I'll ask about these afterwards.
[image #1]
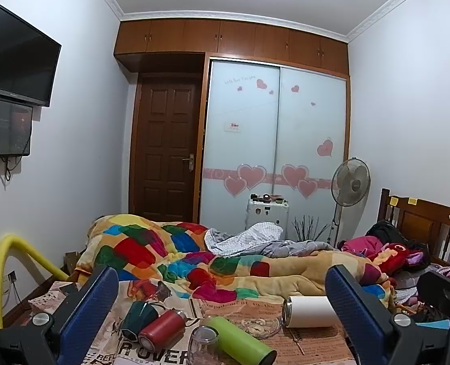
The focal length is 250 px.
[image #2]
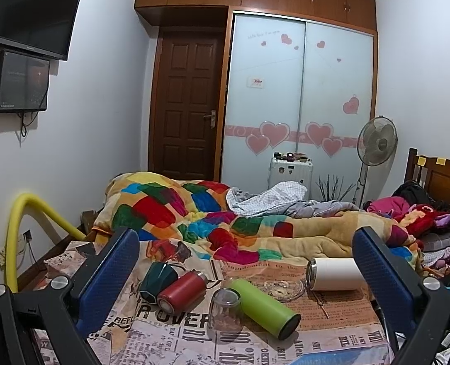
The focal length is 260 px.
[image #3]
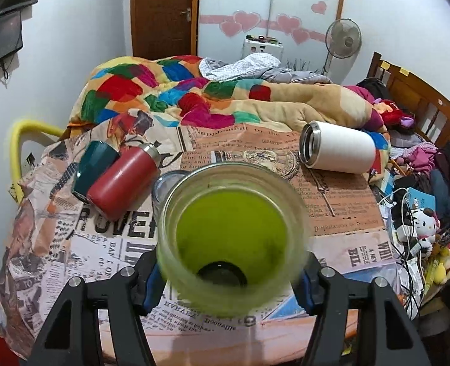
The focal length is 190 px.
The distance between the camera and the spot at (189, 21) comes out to 179.4cm.
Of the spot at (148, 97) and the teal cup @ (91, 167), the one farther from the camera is the spot at (148, 97).
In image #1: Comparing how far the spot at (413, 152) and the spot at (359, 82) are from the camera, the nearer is the spot at (413, 152).
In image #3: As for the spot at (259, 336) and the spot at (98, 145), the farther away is the spot at (98, 145).
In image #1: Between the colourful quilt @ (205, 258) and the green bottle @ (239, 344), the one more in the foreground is the green bottle.
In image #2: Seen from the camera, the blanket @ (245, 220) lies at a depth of 111.4cm.
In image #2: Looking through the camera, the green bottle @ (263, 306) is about 45.7cm away.
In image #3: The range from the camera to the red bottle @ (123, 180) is 23.7cm.
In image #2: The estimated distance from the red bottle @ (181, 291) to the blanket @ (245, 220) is 64.3cm.
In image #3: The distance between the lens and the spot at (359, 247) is 23.1cm.
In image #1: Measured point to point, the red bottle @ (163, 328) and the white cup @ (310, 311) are 34.5cm apart.
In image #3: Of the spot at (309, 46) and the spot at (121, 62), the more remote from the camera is the spot at (309, 46).
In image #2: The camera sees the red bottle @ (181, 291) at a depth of 50.0cm.
